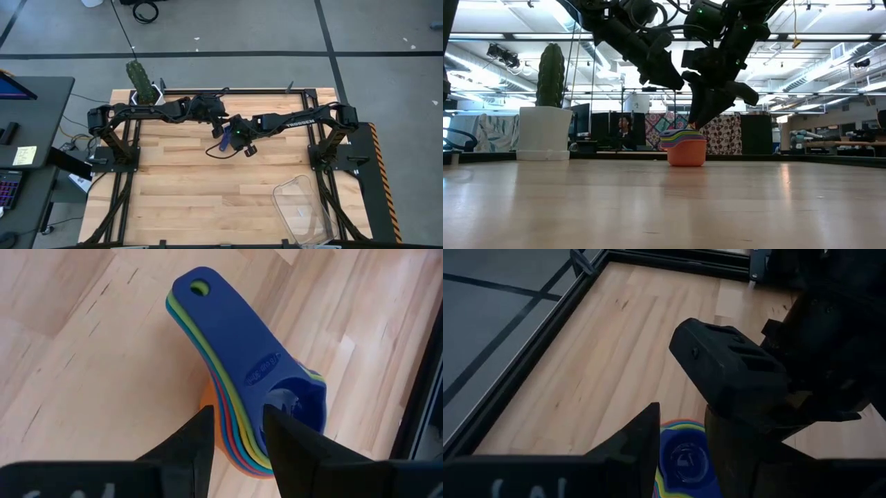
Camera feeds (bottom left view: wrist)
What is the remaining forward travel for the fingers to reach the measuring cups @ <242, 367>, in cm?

2 centimeters

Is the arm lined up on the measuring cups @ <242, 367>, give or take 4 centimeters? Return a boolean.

true

